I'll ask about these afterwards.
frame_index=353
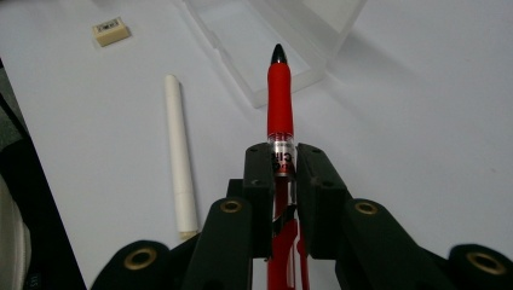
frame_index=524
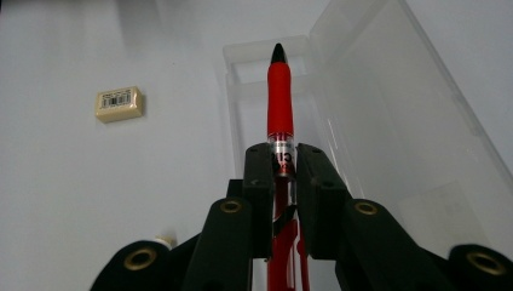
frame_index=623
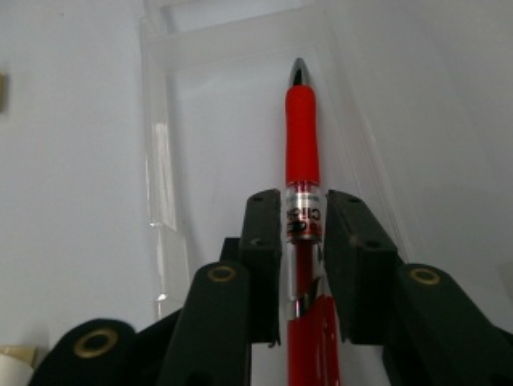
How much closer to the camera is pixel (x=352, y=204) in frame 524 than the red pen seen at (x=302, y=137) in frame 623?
3.2 cm.

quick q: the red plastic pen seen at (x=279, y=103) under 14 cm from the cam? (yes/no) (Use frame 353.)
Yes.

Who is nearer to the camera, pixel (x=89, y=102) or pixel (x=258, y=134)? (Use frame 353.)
Pixel (x=258, y=134).

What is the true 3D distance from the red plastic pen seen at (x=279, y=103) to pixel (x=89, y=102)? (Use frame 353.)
Approximately 21.9 cm.

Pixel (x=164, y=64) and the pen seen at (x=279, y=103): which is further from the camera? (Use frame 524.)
Pixel (x=164, y=64).

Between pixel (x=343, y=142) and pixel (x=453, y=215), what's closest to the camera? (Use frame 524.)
Pixel (x=453, y=215).

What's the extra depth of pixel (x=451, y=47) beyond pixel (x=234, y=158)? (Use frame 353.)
Approximately 4.5 cm.

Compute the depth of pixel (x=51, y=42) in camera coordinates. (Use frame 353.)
Approximately 29.7 cm.

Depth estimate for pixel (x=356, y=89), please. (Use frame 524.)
Approximately 17.0 cm.

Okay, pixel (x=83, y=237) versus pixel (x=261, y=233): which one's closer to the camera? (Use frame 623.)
Pixel (x=261, y=233).

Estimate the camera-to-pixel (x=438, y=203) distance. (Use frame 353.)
Approximately 16.9 cm.

